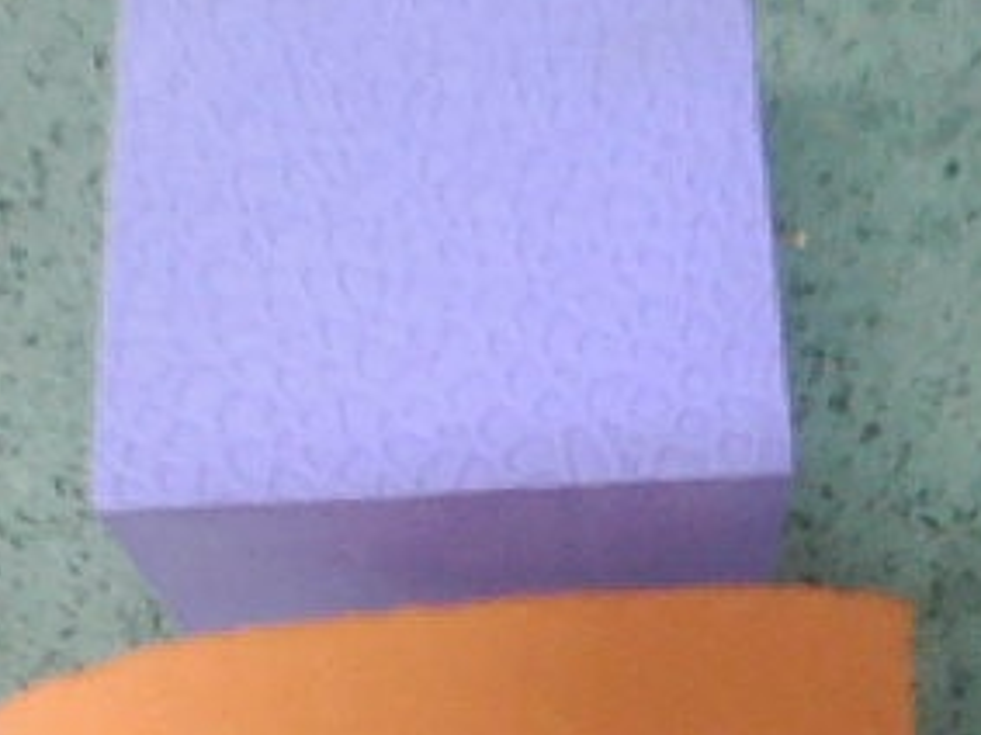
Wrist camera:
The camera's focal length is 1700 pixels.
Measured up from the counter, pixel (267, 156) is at 59 mm.
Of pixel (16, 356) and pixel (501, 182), pixel (16, 356) is lower.
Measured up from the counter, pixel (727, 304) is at 60 mm.
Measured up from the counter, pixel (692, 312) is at 60 mm.
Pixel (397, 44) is 59 mm above the counter.
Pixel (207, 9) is 58 mm above the counter.
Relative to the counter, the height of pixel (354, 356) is 59 mm.
